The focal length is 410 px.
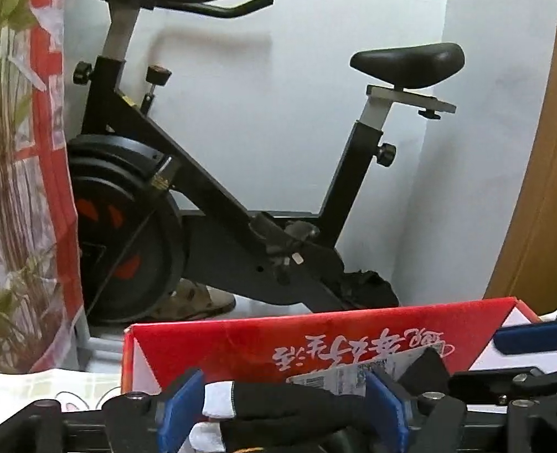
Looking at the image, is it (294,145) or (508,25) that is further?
(294,145)

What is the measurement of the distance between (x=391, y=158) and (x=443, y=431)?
0.865m

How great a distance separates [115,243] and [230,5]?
2.237 feet

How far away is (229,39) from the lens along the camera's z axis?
1.047 meters

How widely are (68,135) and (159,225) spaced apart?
1.025ft

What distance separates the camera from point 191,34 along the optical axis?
103.7cm

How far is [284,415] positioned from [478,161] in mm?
822

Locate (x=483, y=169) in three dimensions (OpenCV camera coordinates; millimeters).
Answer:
(461, -140, 853)

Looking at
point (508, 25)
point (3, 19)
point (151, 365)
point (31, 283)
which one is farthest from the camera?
point (508, 25)

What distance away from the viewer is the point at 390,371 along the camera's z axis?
0.295m

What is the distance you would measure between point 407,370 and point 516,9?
815mm

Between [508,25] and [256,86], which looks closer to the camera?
[508,25]

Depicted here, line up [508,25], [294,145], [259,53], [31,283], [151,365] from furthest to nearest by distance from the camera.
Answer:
[294,145]
[259,53]
[508,25]
[31,283]
[151,365]

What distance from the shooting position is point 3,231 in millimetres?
564

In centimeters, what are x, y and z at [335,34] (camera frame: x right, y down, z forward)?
(15.2, -53.2, 105.1)

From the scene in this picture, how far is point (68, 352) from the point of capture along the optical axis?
786mm

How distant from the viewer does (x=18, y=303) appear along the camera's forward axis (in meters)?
0.609

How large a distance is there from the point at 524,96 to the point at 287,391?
75.2cm

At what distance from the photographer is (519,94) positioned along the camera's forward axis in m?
0.712

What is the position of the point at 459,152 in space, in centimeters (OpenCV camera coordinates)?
(45.3, -19.7, 96.5)

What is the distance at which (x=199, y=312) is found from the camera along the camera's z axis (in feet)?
3.972

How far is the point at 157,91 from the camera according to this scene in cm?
108.6
